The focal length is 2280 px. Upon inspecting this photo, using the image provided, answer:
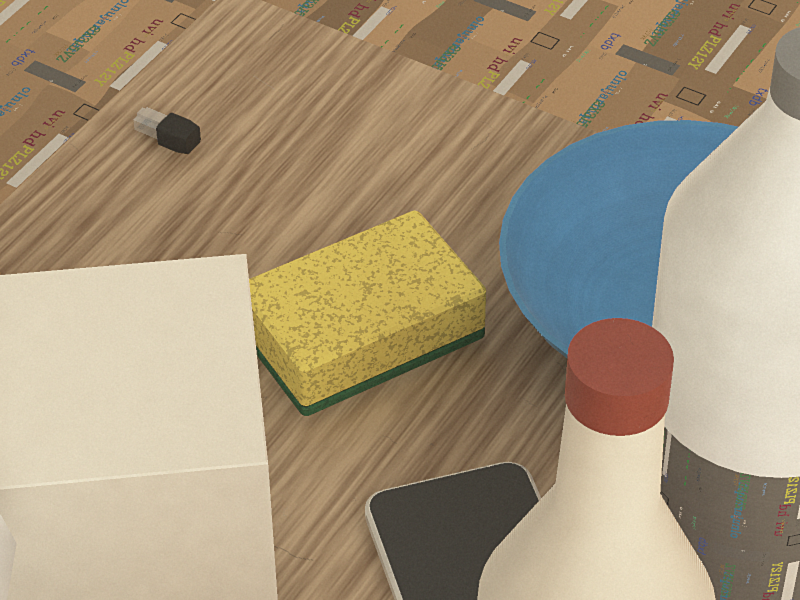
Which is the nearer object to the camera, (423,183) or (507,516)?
(507,516)

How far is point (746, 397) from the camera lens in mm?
775

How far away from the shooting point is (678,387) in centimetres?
79.7

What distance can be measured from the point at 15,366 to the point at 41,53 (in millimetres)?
1292

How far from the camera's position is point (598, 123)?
2099mm

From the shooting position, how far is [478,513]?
0.977 meters

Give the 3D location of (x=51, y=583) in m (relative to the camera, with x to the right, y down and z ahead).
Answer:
(-0.141, 0.115, 0.922)

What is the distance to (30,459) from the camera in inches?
34.88

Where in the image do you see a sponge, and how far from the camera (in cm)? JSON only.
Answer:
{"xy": [364, 312], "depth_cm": 102.6}

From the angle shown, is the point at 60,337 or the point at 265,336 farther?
the point at 265,336

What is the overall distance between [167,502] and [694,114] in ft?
4.238

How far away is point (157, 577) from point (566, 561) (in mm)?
286

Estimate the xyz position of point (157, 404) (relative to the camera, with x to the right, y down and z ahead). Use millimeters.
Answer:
(-96, 42, 905)

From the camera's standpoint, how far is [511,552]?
27.97 inches

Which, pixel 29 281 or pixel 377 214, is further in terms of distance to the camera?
pixel 377 214

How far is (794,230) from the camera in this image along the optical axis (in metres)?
0.736

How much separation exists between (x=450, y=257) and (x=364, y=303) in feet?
0.161

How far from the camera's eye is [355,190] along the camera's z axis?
113.0 cm
